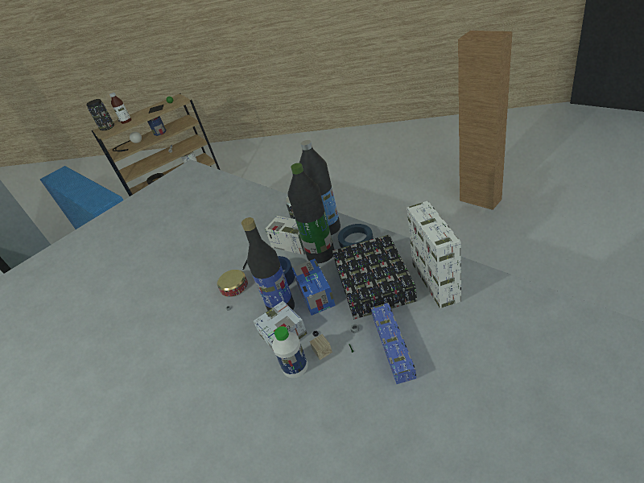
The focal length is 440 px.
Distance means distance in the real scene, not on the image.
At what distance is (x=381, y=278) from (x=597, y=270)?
1.287 meters

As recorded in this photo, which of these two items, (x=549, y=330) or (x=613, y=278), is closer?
(x=549, y=330)

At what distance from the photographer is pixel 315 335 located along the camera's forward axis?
1108mm

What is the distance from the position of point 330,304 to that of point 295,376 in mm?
218

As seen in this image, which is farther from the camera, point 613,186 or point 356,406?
point 613,186

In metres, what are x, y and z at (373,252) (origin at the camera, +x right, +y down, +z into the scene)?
(0.141, 0.030, 1.217)

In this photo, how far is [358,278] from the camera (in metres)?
1.152

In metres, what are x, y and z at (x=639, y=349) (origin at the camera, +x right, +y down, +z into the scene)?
(0.655, 0.223, 0.912)

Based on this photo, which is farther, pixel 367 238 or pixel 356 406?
pixel 367 238

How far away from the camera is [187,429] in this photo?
3.235 ft

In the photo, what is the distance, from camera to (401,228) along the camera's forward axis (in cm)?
238.4

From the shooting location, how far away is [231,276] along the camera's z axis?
4.265 feet

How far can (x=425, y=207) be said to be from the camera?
42.93 inches

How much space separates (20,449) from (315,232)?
0.882 metres

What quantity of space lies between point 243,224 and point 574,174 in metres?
2.136

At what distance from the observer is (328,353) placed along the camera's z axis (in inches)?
41.67

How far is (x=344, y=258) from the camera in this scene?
122.1 centimetres
